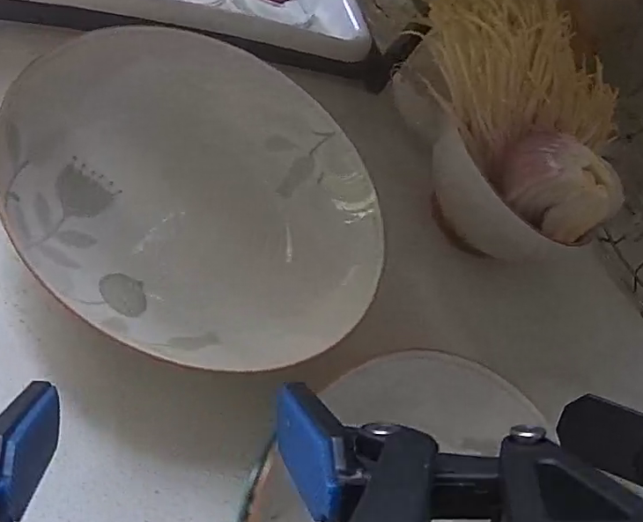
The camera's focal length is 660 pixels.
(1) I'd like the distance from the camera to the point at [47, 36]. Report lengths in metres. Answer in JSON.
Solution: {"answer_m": 0.323}
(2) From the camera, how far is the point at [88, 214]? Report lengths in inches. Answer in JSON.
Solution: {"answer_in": 10.9}
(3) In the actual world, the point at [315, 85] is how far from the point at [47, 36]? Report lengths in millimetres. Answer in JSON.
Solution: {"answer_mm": 170}
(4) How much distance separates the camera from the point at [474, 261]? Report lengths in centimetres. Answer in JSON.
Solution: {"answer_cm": 40.6}
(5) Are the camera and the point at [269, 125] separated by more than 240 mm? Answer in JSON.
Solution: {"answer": true}
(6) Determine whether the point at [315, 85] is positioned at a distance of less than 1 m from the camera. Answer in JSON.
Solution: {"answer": true}
